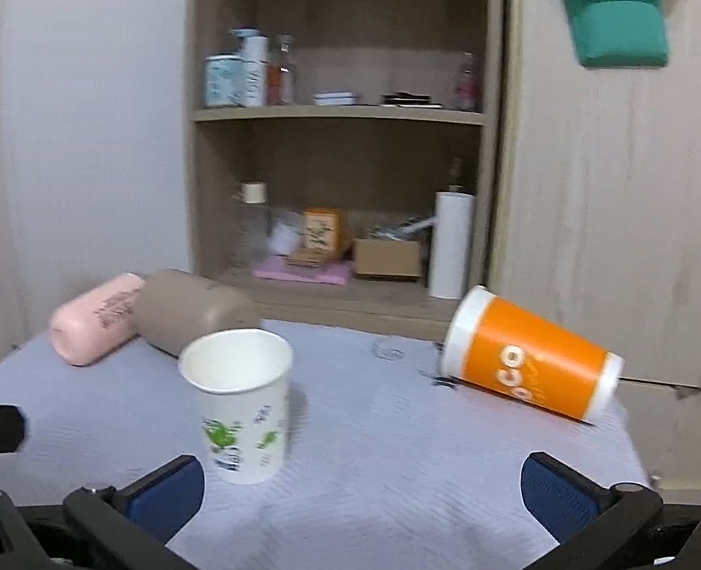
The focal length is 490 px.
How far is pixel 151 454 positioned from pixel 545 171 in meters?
0.575

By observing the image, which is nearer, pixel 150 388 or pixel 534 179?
pixel 150 388

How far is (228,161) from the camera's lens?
911 mm

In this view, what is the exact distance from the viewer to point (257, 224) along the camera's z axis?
95.7 cm

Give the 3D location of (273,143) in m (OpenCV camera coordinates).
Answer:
(-0.166, -0.306, 1.029)

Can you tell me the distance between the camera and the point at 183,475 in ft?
0.372

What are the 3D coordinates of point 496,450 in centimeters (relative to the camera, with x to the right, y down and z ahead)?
(10.5, 11.6, 32.8)

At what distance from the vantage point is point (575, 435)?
13.45 inches

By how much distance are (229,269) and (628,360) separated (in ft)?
2.414

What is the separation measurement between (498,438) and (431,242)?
588 millimetres

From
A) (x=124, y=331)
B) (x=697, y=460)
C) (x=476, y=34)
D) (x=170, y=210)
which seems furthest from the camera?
(x=170, y=210)

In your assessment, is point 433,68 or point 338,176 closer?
point 433,68

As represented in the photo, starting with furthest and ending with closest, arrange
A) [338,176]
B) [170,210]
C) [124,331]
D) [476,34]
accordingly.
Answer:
[170,210] > [338,176] > [476,34] > [124,331]

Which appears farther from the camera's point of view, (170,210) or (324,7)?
(170,210)

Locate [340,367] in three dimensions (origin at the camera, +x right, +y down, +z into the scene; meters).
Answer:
(-0.009, 0.073, 0.435)

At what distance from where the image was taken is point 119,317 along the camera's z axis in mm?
433

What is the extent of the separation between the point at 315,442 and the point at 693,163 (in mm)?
624

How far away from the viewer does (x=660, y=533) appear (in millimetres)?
69

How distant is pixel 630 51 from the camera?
515 millimetres

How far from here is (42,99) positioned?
1.164 m

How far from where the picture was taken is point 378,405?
38.1cm

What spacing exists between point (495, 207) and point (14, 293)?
1.427 m

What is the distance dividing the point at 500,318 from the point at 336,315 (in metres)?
0.444
